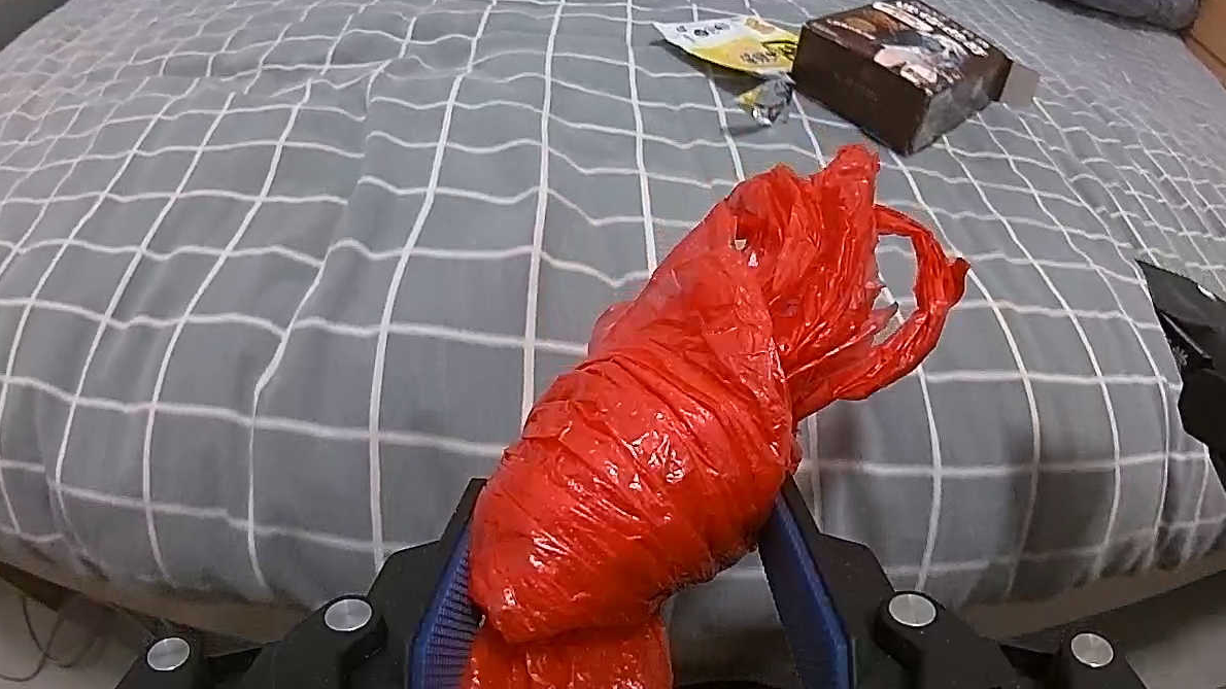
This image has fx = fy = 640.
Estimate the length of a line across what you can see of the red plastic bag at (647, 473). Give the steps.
Actual size ≈ 4.4 cm
Endpoints: (539, 400), (752, 544)
Apparent size = sqrt((752 - 539)^2 + (544 - 400)^2) = 257 px
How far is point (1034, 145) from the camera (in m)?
0.368
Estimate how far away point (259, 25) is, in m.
0.378
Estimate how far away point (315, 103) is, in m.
0.298
